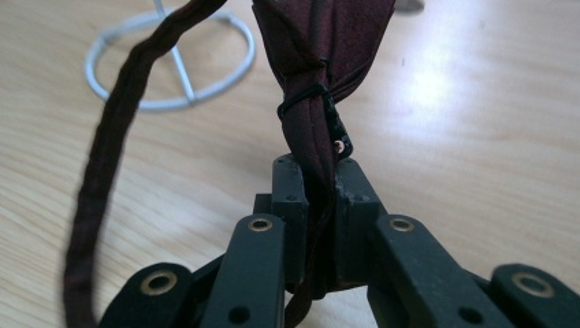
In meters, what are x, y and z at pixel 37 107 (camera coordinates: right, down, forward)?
(-0.180, -0.040, 0.211)

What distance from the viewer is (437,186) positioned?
17.6 cm

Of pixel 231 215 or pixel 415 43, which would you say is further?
pixel 415 43

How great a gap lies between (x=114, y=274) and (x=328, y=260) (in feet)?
0.38

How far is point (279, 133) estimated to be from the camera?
0.20 metres

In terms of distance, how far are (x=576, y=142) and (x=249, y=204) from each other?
0.22m

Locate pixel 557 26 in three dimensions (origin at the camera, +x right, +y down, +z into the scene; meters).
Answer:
(0.256, -0.131, 0.283)

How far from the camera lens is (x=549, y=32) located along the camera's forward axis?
0.911 ft

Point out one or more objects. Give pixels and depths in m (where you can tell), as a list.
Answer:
- neck strap [103, 179]: 0.176 m
- bow tie [322, 82]
- small dark clasp [338, 133]: 0.093 m

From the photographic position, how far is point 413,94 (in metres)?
0.22

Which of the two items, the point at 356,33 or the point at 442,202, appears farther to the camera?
the point at 442,202

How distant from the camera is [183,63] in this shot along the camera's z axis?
0.24 meters

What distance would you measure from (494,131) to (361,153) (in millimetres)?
96

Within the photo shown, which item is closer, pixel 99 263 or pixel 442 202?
pixel 99 263

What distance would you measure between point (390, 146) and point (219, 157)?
11.0 cm

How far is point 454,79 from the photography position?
235 mm

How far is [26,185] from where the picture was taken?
17.3 cm

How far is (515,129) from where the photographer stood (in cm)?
20.4
